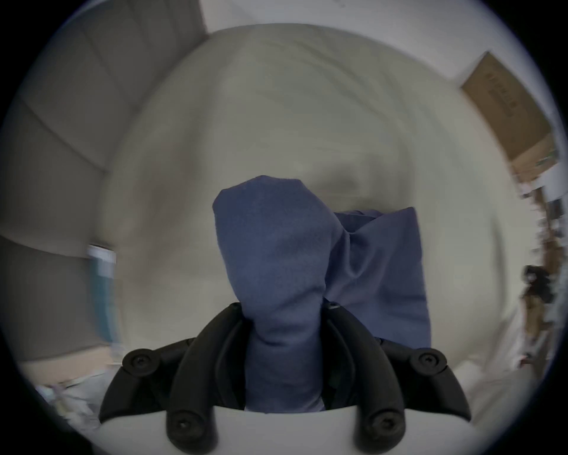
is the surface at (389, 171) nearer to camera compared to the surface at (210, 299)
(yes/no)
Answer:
No.
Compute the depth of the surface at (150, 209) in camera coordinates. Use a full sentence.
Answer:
The z-distance from the camera to the surface at (150, 209) is 179 millimetres.
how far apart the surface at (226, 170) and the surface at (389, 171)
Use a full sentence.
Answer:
The surface at (226, 170) and the surface at (389, 171) are 202 millimetres apart.
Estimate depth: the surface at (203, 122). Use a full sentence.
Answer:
The estimated depth of the surface at (203, 122) from the camera is 202 millimetres.
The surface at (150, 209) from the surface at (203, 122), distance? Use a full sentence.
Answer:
The actual distance between the surface at (150, 209) and the surface at (203, 122) is close to 149 millimetres.
